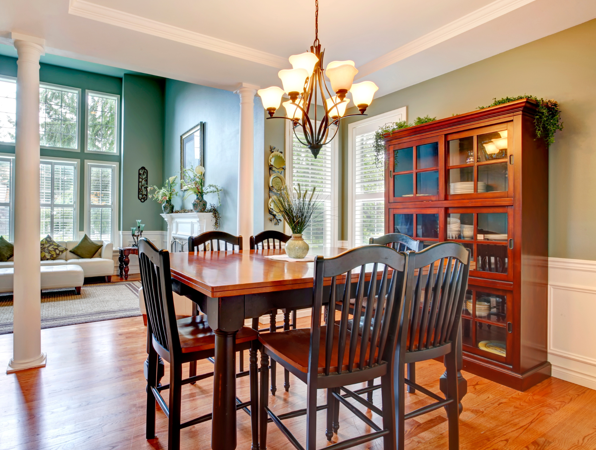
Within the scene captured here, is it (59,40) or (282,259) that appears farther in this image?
(59,40)

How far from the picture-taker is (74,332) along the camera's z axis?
11.5ft

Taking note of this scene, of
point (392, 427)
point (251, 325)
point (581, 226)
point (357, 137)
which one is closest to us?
point (392, 427)

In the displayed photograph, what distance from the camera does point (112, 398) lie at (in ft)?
7.26

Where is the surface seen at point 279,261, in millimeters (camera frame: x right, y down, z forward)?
(-107, 214, 2113)

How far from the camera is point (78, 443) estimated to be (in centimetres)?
177

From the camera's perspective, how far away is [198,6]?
2546 mm

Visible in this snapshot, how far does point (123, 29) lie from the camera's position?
2664 millimetres

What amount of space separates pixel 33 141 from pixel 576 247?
156 inches

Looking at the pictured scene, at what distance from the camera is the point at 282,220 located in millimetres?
4021

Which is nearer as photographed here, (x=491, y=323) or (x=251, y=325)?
(x=491, y=323)

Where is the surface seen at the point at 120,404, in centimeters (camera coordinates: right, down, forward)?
(-106, 107, 215)

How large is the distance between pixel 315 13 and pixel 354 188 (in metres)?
2.26

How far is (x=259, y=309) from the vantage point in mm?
1466

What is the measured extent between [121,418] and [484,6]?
351cm

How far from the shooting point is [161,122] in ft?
24.9

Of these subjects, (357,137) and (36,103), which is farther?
(357,137)

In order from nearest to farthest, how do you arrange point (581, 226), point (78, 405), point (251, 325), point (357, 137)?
point (78, 405), point (581, 226), point (251, 325), point (357, 137)

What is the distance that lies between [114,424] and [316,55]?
240 cm

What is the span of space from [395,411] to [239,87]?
10.7 feet

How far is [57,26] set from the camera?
2566 mm

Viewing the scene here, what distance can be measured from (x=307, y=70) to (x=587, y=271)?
2299 mm

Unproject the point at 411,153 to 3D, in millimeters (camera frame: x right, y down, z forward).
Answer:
(993, -628, 3191)
